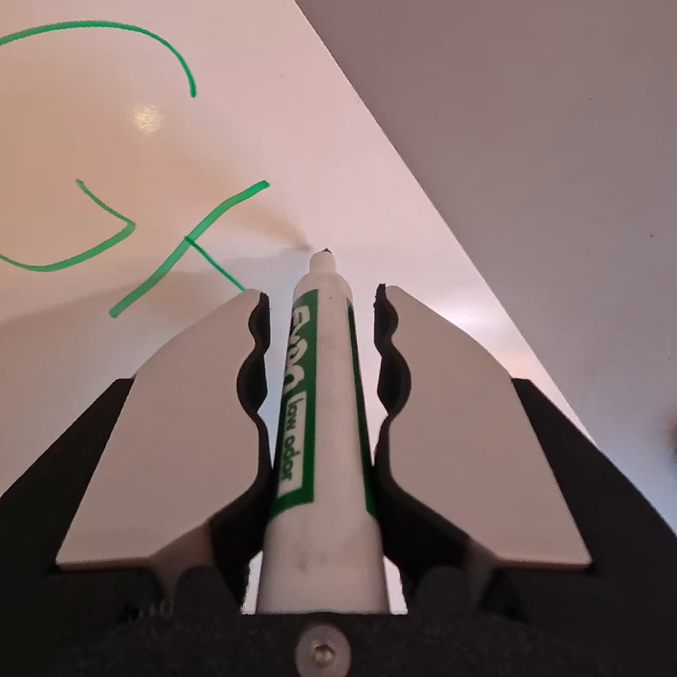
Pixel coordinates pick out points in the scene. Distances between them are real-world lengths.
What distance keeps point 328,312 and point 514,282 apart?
103 millimetres

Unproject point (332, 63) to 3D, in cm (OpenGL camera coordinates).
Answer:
(-0.2, 9.3, -15.6)

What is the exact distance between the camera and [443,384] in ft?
0.306

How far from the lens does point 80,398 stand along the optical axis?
0.153 meters

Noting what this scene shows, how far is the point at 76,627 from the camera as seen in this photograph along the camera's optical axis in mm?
56

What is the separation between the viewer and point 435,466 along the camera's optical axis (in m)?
0.077

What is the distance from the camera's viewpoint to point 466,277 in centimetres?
18.0

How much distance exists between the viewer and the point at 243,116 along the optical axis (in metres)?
0.151

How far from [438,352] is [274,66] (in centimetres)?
11.3

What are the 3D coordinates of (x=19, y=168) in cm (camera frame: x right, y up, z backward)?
(-9.7, 5.2, -13.8)

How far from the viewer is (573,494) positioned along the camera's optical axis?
2.86 inches

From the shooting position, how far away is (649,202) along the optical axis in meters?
0.195

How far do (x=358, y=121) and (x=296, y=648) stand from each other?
0.155m

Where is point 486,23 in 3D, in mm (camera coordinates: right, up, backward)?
(53, 113, -167)

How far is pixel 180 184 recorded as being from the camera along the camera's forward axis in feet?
0.492
